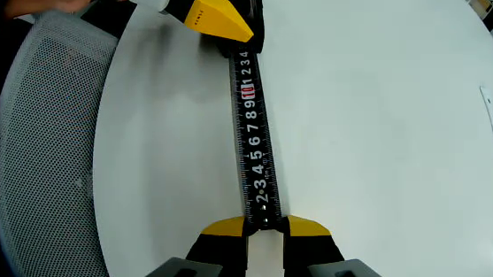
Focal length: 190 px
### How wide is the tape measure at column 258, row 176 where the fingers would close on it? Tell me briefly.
To grasp the tape measure at column 258, row 176, the gripper must open about 22 millimeters.

